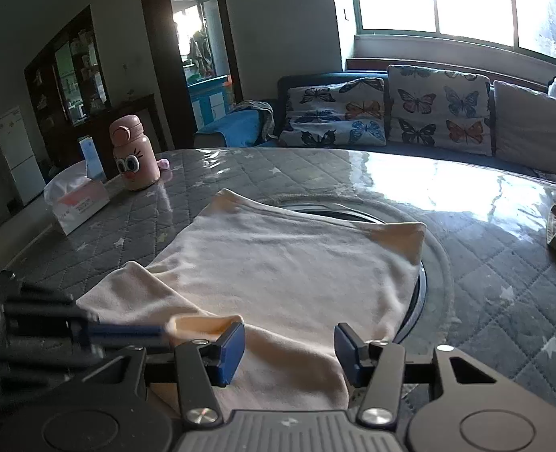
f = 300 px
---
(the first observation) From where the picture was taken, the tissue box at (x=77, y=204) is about 481 millimeters away.
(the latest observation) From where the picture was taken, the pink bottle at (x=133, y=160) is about 529 millimeters away.
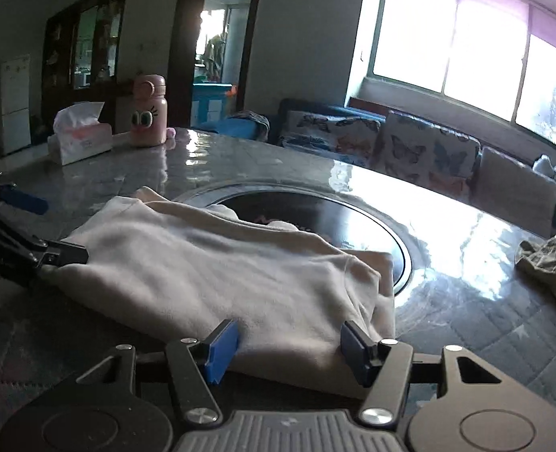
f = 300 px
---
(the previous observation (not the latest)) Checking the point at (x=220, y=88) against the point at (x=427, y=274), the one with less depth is the point at (x=427, y=274).
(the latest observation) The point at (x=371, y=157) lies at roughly 1720 millimeters from the camera.
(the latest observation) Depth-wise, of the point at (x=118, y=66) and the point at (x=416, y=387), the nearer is the point at (x=416, y=387).
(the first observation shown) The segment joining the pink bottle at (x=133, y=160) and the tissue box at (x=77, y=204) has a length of 141 millimeters.
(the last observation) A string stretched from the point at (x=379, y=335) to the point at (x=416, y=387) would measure 47 millimeters.
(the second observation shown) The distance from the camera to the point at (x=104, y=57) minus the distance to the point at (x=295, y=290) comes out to 2522 millimeters.
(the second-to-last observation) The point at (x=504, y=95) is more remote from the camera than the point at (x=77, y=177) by 686 millimeters.
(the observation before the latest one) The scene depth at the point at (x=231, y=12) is 1783 millimeters.
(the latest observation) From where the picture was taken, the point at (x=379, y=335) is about 188 millimeters away.
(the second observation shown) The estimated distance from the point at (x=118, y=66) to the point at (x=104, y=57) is 523 millimeters.
